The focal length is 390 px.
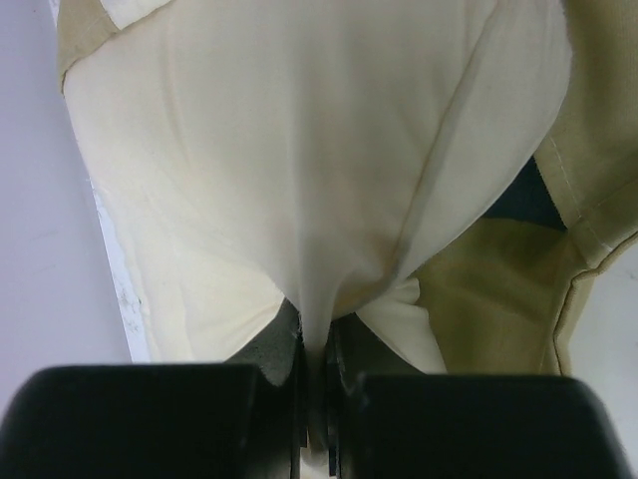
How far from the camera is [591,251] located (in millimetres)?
156

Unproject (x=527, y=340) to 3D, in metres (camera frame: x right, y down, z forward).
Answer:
(0.094, 0.046, 0.180)

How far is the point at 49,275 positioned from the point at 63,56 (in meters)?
0.42

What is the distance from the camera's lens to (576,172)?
6.12 inches

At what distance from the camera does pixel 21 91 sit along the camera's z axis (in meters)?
0.44

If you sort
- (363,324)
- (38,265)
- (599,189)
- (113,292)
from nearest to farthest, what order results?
(363,324)
(599,189)
(38,265)
(113,292)

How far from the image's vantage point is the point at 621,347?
0.515ft

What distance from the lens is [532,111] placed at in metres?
0.14

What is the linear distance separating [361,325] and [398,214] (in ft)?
0.15

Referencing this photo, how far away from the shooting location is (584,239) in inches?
6.27

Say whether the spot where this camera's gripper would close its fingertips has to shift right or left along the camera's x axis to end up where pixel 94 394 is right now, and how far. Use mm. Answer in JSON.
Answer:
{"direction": "left", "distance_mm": 18}

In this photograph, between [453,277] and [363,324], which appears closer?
[363,324]

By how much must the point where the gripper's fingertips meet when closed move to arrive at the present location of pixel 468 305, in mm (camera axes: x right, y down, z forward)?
(72, 13, 43)

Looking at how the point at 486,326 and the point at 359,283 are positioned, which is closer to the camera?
the point at 359,283

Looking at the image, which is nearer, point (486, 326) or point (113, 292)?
point (486, 326)

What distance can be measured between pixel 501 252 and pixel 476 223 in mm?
18

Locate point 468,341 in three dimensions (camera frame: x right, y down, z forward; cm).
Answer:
(7.1, 5.0, 19.3)

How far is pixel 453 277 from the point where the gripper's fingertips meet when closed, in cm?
7.8

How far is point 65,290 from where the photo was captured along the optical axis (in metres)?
0.54

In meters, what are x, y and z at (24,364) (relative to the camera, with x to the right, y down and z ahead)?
(-0.415, 0.170, 0.534)

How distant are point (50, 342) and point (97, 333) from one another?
0.06 meters

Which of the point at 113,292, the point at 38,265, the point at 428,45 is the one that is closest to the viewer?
the point at 428,45

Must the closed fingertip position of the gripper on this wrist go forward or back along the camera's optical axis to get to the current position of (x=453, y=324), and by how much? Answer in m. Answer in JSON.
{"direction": "forward", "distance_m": 0.045}

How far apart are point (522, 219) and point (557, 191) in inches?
0.74

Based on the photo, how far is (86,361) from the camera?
1.967ft

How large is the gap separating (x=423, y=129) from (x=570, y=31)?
0.07 metres

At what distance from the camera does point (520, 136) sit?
142 millimetres
